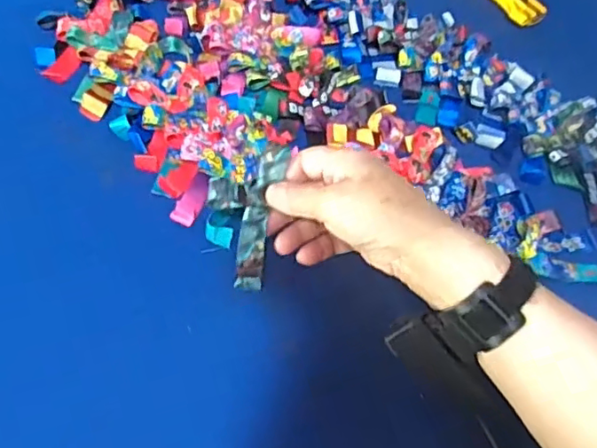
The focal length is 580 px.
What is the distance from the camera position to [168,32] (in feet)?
2.093

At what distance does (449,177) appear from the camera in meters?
0.558

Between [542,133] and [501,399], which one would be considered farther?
[542,133]

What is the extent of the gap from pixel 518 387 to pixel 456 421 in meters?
0.048

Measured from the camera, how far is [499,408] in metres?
0.402

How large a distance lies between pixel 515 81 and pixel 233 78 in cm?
30.1

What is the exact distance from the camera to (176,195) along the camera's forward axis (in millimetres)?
518

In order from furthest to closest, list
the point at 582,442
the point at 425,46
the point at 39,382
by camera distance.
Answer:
1. the point at 425,46
2. the point at 39,382
3. the point at 582,442

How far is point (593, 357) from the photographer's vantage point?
1.169 feet

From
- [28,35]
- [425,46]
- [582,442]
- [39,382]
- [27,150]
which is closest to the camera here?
[582,442]

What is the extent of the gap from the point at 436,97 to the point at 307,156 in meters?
0.241

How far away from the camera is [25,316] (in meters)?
0.462

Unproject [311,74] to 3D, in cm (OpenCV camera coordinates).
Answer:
(1.1, -15.6, 61.0)

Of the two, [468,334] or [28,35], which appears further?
[28,35]

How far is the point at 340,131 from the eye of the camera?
1.864 ft

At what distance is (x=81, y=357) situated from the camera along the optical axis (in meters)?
0.453

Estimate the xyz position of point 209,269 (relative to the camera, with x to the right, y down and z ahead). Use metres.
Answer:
(-0.078, 0.039, 0.492)

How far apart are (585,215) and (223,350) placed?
36.0cm

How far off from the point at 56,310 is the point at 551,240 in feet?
1.457

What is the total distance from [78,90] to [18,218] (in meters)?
0.150

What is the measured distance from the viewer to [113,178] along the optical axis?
525 millimetres

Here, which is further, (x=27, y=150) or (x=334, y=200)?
(x=27, y=150)

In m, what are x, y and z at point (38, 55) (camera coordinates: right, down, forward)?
(-0.273, -0.177, 0.584)
